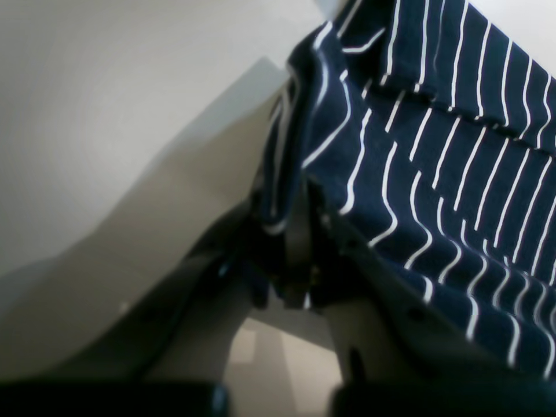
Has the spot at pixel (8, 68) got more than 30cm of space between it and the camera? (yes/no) No
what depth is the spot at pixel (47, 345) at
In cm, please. About 13.5cm
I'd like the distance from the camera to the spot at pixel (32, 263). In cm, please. About 13.8cm
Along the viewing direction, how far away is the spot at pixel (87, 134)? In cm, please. About 15.0cm
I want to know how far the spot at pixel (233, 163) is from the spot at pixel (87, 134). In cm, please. About 6.9cm
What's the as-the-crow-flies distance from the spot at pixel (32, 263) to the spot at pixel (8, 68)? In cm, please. About 8.8cm
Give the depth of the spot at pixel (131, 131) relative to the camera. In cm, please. About 15.6cm
